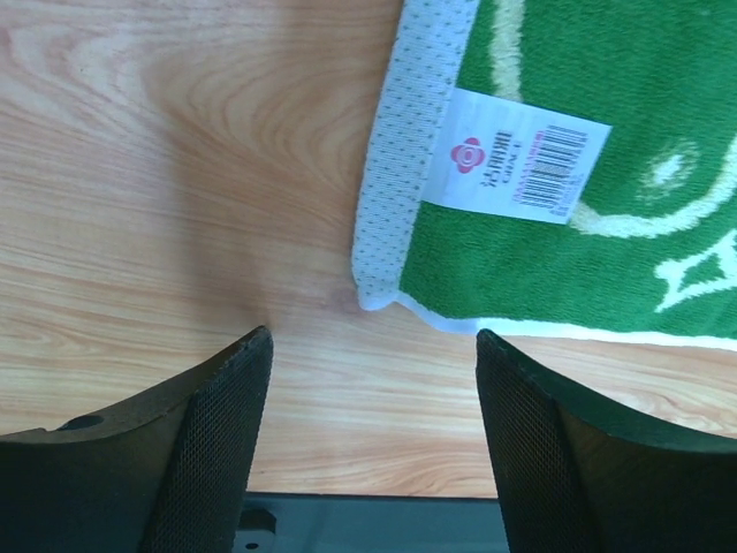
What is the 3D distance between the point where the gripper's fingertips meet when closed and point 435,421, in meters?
0.068

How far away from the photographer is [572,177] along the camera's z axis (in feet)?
0.426

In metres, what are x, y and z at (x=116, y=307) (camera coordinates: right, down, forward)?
(-0.080, 0.008, 0.138)

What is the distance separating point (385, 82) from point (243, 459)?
0.103 metres

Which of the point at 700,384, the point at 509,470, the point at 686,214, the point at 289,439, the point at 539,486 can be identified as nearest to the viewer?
the point at 539,486

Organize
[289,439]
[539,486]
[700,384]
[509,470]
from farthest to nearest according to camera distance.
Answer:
[700,384] → [289,439] → [509,470] → [539,486]

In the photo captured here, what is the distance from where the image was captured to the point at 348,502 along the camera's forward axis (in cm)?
22.2

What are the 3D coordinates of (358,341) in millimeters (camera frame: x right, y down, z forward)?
(-6, 22, 162)

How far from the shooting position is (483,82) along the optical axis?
0.369 ft

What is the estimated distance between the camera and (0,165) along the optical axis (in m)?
0.109

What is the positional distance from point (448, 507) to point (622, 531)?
0.195m

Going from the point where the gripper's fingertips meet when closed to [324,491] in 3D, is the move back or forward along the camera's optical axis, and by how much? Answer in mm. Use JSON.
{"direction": "forward", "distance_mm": 66}

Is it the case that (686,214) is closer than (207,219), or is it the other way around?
(207,219)

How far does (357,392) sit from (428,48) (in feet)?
0.406

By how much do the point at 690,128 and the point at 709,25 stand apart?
0.086ft

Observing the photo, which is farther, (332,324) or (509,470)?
(332,324)

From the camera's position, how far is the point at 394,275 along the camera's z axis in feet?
0.468

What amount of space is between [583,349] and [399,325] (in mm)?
82

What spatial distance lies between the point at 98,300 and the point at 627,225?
169 millimetres

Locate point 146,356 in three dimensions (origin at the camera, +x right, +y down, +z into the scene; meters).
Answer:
(-0.077, 0.026, 0.150)

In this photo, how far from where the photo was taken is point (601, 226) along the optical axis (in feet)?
0.468

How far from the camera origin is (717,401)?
0.224 metres

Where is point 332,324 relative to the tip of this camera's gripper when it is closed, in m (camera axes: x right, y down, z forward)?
(-0.014, -0.005, 0.006)

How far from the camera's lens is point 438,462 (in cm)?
21.6

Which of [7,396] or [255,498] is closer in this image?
[7,396]

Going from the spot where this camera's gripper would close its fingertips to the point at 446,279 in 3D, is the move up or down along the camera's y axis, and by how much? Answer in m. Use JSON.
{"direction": "up", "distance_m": 0.021}

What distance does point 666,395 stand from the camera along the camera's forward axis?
0.214 m
